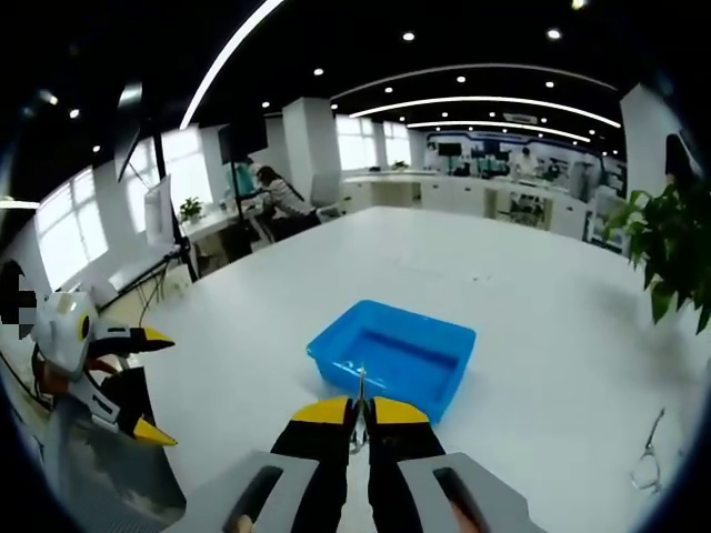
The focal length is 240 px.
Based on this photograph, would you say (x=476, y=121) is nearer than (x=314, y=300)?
No

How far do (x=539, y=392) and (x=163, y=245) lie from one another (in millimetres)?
967

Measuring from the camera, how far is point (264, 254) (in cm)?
71.5

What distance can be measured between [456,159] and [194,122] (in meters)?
5.707

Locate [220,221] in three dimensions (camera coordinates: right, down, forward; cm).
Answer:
(-123.2, -56.8, 179.4)

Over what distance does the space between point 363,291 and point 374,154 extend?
623.2cm

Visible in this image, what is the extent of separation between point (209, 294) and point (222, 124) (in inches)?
187.29

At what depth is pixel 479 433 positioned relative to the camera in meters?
0.183

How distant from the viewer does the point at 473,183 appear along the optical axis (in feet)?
7.041

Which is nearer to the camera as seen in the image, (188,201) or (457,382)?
(457,382)

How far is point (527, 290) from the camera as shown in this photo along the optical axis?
0.386 metres

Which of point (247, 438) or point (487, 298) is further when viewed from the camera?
point (487, 298)

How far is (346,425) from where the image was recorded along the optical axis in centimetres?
7.6

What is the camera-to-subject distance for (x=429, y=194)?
2.546 metres

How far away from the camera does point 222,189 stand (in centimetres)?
370.9

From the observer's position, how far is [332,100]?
12.059ft

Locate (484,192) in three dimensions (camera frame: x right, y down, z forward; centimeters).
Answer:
(137.1, -100.1, 214.5)

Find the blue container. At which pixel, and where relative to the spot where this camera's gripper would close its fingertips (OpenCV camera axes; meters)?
(391, 355), offset (0.040, 0.032, 0.172)
